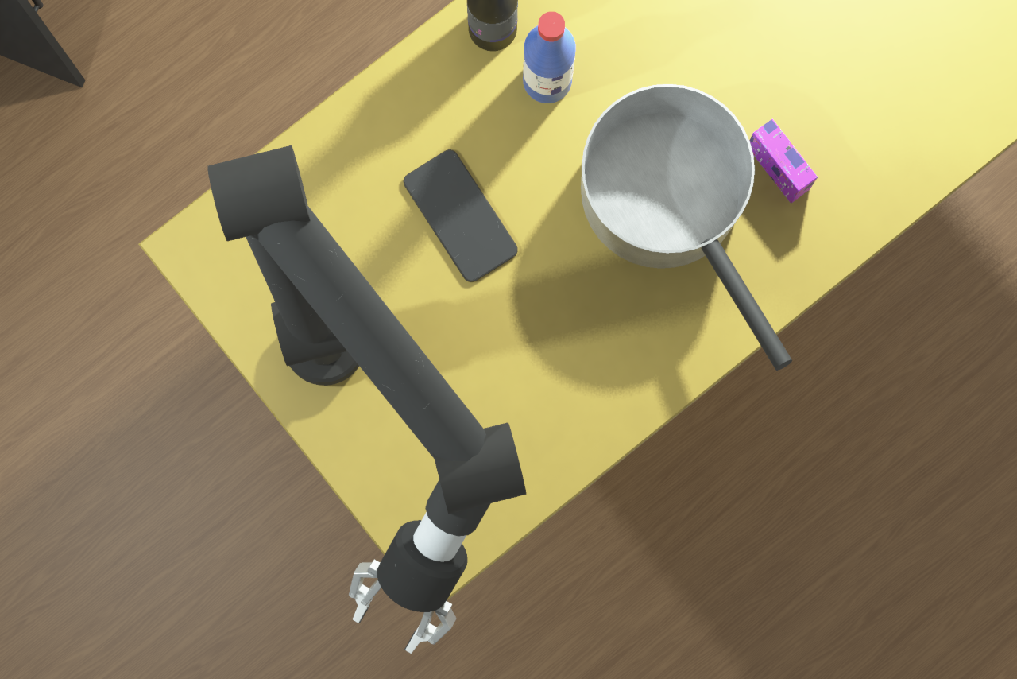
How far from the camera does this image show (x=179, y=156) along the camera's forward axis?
139.76 inches

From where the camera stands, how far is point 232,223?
2004 millimetres

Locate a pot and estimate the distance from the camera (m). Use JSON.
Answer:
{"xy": [673, 188], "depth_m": 2.612}

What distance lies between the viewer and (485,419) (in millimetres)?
2575

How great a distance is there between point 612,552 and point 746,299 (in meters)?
1.069

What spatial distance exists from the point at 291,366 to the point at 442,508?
17.76 inches

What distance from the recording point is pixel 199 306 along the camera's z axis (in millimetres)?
2594

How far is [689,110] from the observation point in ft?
8.506

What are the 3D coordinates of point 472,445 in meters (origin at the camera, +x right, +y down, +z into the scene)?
(-0.035, 0.104, 2.123)

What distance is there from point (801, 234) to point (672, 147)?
0.616 ft

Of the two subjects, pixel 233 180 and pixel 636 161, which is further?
pixel 636 161

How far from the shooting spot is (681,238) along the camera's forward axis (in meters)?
2.603

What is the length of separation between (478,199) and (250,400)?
1.001 m

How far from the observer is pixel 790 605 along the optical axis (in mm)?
3445

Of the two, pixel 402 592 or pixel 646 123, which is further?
pixel 646 123

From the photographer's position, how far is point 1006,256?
3528mm

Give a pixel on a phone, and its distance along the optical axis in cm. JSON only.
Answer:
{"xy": [460, 215], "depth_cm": 260.2}

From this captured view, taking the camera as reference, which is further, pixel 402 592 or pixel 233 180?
pixel 402 592

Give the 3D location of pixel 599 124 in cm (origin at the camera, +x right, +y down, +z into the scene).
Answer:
(10.6, -25.1, 252.5)
